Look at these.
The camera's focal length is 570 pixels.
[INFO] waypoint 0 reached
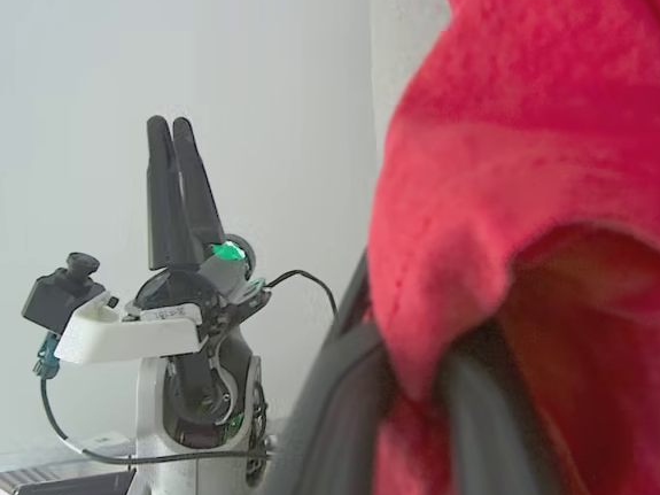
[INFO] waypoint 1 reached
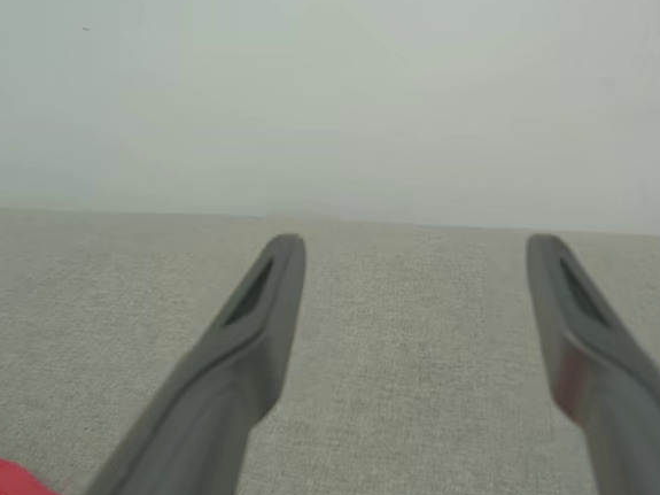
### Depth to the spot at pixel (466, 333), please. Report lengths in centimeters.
Depth: 35.9 cm.

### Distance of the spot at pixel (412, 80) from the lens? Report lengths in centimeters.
I'd estimate 61.2 cm.

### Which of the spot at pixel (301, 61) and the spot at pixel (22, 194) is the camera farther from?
The farther one is the spot at pixel (22, 194).

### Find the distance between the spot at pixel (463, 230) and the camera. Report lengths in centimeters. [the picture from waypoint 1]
Roughly 51.0 cm.

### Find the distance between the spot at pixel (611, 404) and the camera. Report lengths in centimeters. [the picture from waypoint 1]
Around 6.8 cm.

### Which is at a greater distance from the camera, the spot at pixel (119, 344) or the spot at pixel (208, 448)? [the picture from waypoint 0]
Farther: the spot at pixel (208, 448)

